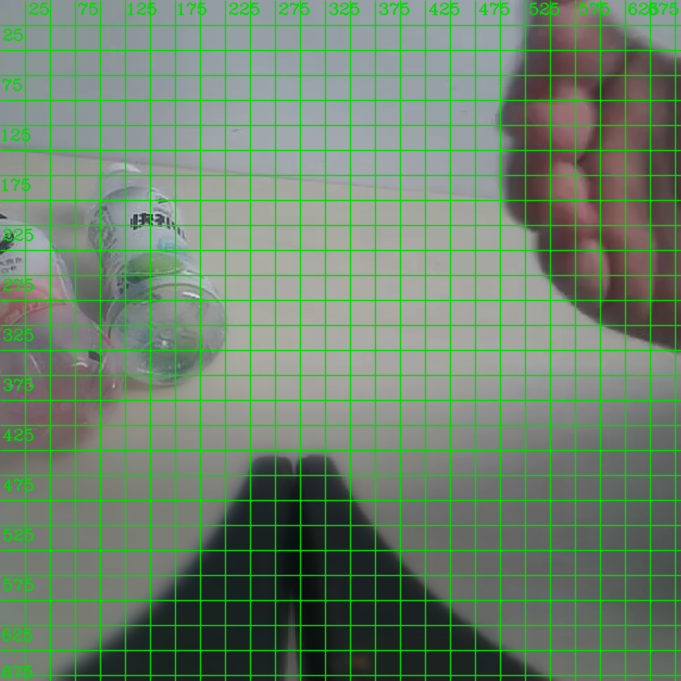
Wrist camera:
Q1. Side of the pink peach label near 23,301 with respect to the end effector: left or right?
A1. Left.

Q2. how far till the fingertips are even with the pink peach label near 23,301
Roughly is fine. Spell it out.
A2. Twenty-four centimetres.

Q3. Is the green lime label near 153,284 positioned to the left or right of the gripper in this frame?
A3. Left.

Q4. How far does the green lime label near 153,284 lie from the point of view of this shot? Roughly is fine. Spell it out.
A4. Thirty-seven centimetres.

